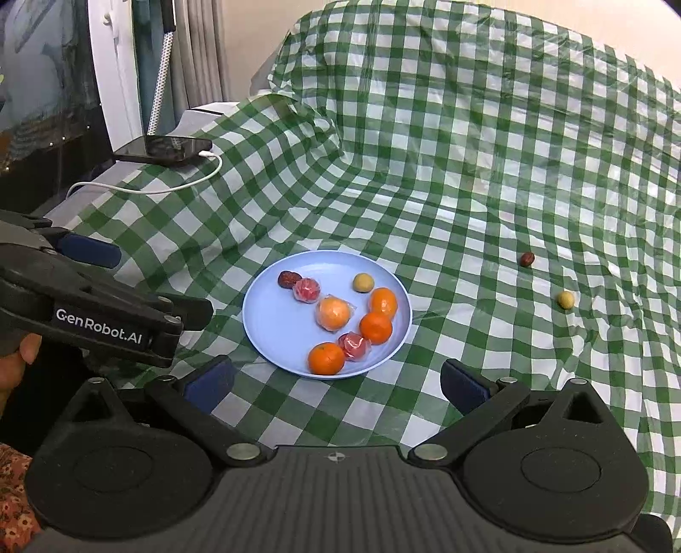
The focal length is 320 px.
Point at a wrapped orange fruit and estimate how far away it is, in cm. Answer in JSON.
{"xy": [333, 314], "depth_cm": 35.8}
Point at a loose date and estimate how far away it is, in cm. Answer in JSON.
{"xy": [527, 258], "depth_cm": 45.3}
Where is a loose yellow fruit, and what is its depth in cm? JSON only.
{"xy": [565, 299], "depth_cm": 39.2}
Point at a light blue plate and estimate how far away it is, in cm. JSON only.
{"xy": [273, 336], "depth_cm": 36.1}
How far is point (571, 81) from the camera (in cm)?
42.0
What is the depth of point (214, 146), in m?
0.430
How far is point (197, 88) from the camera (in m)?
0.799
